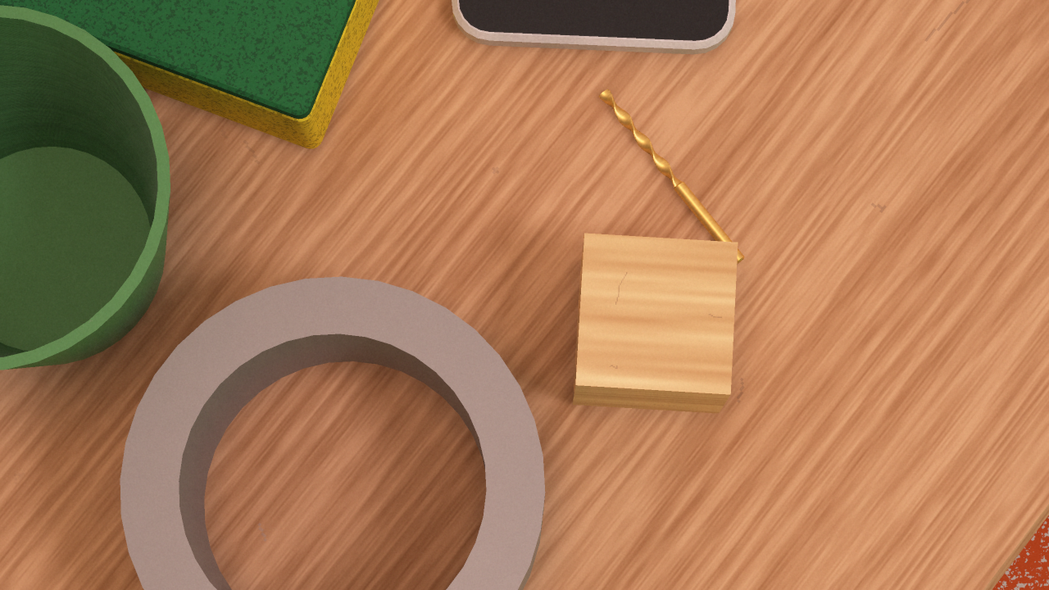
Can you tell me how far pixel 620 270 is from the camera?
0.617 metres

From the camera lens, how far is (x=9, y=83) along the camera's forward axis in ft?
2.030

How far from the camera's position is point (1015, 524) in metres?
0.645

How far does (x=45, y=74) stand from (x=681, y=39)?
171 millimetres

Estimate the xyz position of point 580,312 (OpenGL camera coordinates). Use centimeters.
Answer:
(1.4, -0.4, -61.5)

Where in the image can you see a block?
(655, 323)

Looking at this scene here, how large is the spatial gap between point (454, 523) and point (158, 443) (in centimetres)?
8.8

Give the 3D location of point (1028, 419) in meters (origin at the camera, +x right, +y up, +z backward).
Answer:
(0.135, -0.033, -0.650)

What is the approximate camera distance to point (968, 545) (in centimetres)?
64.4

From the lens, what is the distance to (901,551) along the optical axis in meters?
0.644

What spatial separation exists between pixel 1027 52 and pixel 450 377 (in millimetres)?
190

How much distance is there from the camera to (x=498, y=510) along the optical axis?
0.598 meters

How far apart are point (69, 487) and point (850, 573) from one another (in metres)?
0.209

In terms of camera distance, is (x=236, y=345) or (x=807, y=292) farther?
(x=807, y=292)

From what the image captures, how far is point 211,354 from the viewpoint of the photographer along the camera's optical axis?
0.604 metres

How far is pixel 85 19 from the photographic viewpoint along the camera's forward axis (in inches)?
24.67

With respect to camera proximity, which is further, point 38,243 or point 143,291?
point 38,243

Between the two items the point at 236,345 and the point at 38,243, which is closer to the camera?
the point at 236,345
